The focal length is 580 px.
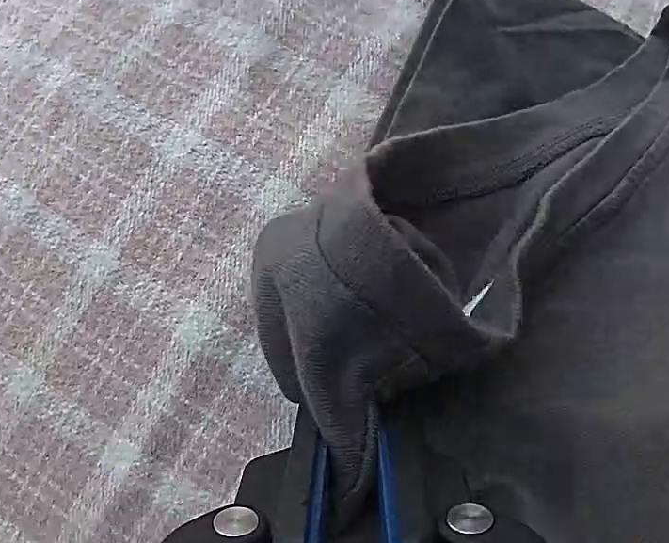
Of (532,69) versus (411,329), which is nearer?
(411,329)

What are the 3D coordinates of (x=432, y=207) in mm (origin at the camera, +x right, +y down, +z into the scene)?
(26, -17, 152)

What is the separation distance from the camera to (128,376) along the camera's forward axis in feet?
0.665

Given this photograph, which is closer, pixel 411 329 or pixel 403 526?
pixel 403 526

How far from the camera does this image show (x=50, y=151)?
0.739ft

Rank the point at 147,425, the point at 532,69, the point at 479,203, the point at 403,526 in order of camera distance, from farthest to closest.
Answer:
1. the point at 532,69
2. the point at 147,425
3. the point at 479,203
4. the point at 403,526

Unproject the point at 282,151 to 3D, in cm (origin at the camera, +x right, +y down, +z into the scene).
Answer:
(-2.1, -4.9, 23.3)

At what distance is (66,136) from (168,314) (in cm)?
9.4

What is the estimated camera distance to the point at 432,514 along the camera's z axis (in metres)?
0.082

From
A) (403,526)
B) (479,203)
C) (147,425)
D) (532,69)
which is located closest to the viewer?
(403,526)

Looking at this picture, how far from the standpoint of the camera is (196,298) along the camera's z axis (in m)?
0.213

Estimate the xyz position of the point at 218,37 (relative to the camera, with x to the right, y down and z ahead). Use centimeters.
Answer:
(-5.4, -10.8, 24.8)

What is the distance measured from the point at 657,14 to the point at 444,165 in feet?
0.800

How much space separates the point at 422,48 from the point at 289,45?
61 millimetres

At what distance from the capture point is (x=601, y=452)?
0.465 feet

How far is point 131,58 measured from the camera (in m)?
0.241

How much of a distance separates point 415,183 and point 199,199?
10.5 centimetres

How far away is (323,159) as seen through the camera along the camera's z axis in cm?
23.4

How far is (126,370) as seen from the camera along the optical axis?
8.00 inches

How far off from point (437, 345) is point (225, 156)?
0.148m

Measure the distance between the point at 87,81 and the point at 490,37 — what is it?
18.8cm

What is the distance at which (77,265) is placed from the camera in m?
0.213

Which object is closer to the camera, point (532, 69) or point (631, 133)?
point (631, 133)
